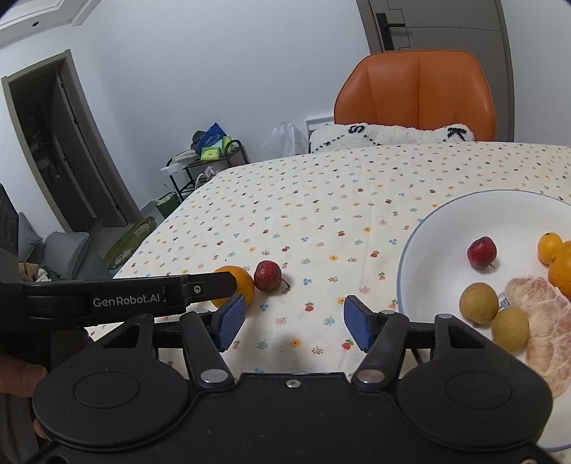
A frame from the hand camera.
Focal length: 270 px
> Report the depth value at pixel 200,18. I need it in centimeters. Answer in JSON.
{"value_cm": 129.9}
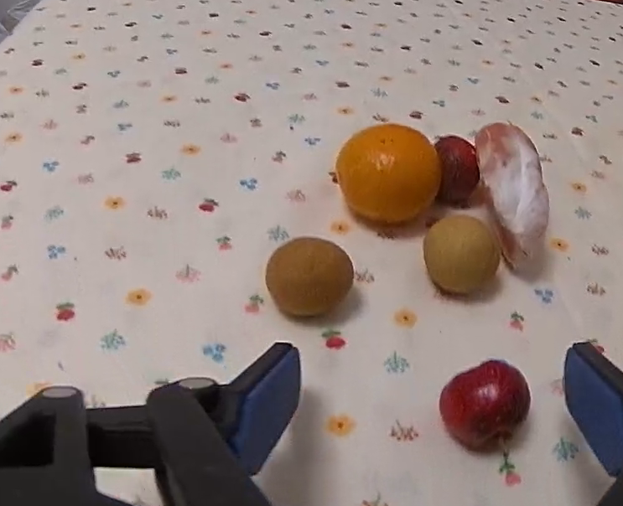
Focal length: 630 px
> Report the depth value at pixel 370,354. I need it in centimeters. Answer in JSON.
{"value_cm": 19.6}
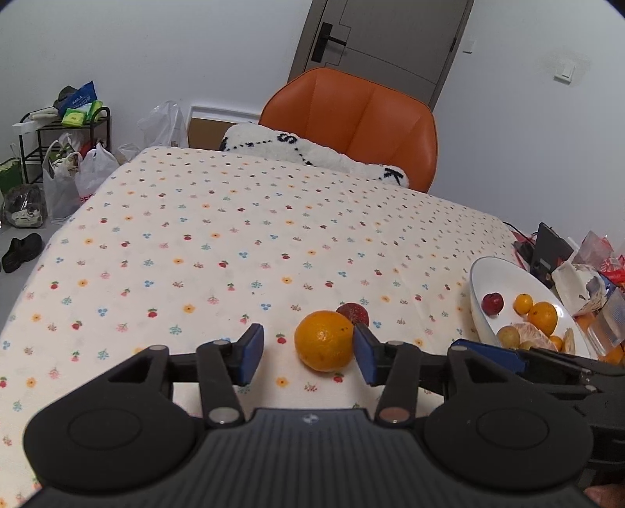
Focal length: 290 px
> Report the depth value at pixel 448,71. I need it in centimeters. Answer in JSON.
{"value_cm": 135.3}
